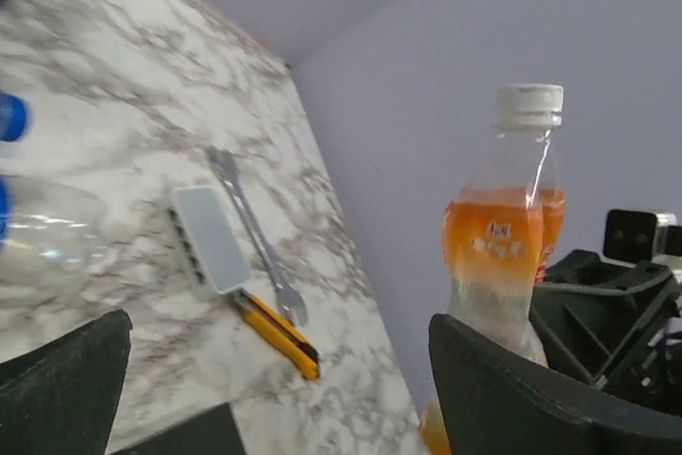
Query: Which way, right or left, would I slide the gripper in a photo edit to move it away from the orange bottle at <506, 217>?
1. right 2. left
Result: 2
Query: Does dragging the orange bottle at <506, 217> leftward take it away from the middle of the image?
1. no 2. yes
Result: 1
